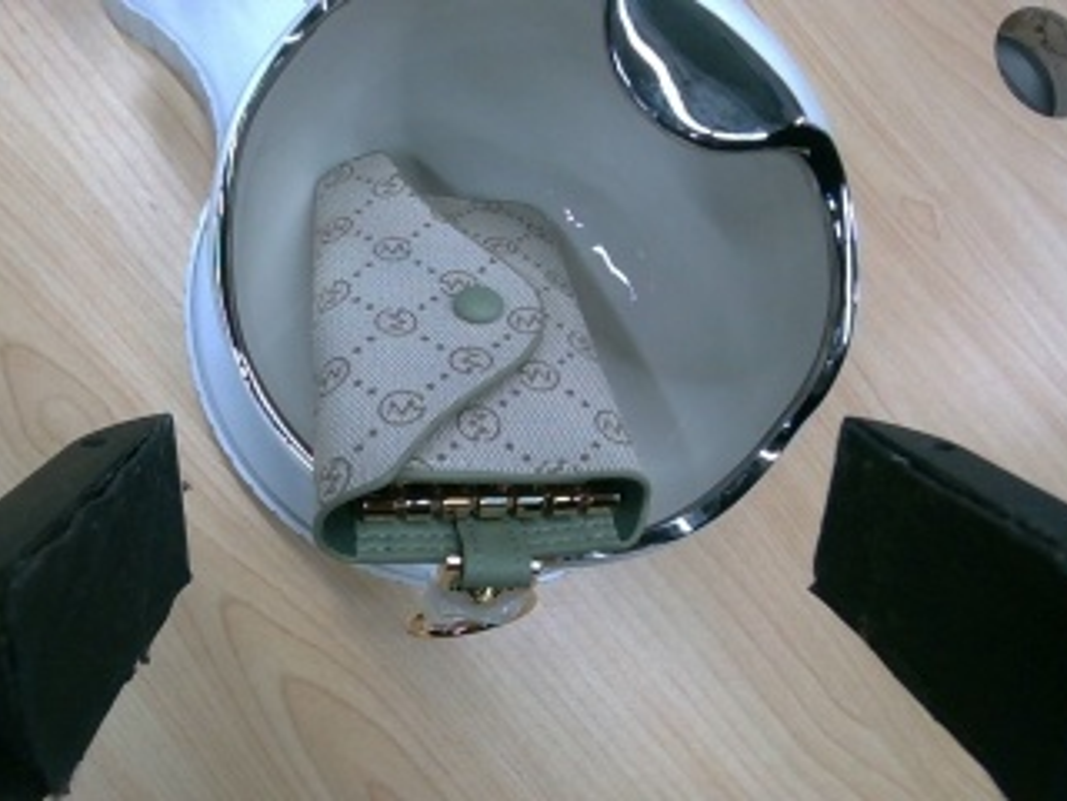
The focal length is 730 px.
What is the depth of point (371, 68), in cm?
16.8
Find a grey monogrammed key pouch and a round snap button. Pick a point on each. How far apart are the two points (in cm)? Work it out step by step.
Grey monogrammed key pouch: at (475, 448), depth ≈ 13.1 cm
Round snap button: at (478, 305), depth ≈ 15.0 cm
Difference in the image plane ≈ 2.8 cm
Depth difference = 15.0 − 13.1 = 1.9 cm
Distance = √(difference in the image plane² + depth difference²) = √(2.8² + 1.9²) = 3.4 cm
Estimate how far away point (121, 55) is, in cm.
22.8
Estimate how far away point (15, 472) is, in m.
0.203
